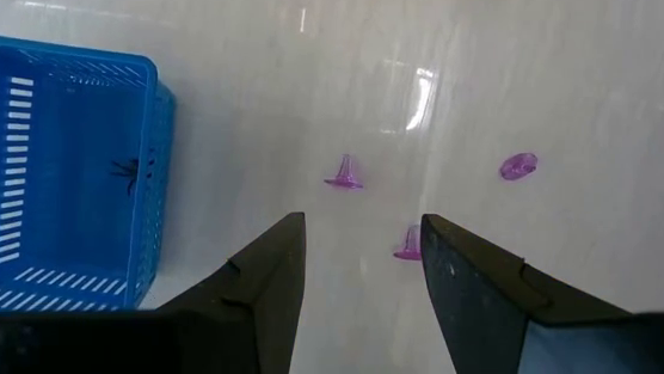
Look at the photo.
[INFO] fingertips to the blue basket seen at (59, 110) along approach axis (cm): 15
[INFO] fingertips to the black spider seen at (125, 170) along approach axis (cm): 14
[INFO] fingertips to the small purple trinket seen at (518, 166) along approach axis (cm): 14
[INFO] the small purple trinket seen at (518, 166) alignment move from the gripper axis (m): 0.11 to the right, then 0.03 down
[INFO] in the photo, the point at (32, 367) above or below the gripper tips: below
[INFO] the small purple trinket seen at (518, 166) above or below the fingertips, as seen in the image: above
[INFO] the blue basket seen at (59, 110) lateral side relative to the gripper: left
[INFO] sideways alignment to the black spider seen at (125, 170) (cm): 14 to the left
